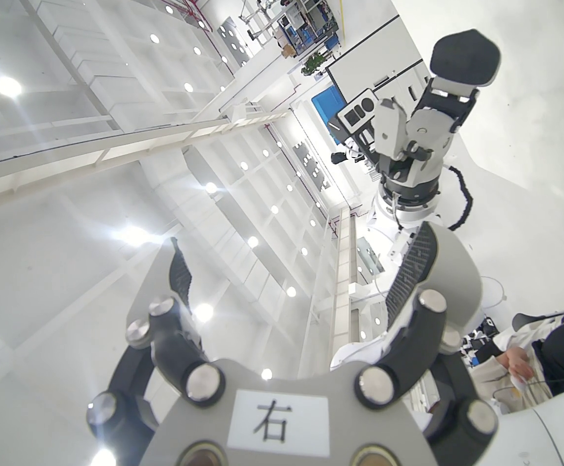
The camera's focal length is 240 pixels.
Where along the depth axis is the spot at pixel 342,225, counting from the camera?
It's about 7.19 metres away.
Depth of the spot at pixel 115,121 minus depth of the spot at pixel 391,25?
The gap is 2.18 metres.
Could you work out the distance between the spot at pixel 115,121 and the spot at pixel 34,228?
About 2.12 metres apart.
Can you tell if the spot at pixel 67,259 is closer to the camera than the spot at pixel 399,174?
Nope.
